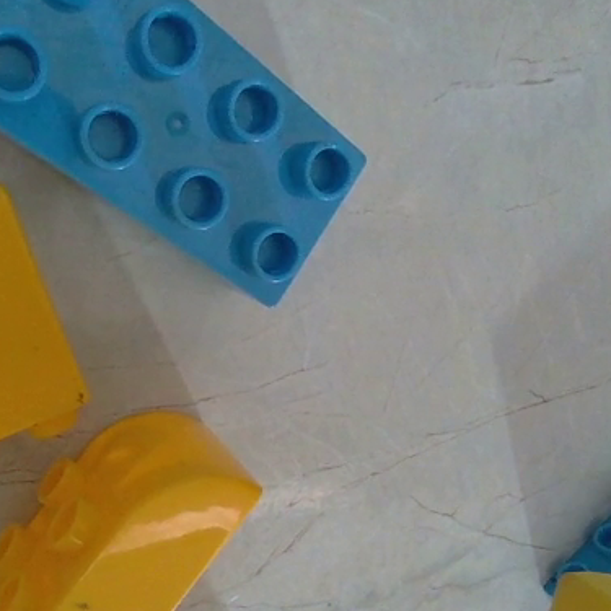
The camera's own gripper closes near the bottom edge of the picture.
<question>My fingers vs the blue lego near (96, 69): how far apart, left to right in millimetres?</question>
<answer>19 left</answer>
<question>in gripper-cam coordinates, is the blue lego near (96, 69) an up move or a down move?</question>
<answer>up</answer>
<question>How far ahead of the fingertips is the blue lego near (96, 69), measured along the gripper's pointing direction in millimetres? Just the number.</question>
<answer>32</answer>
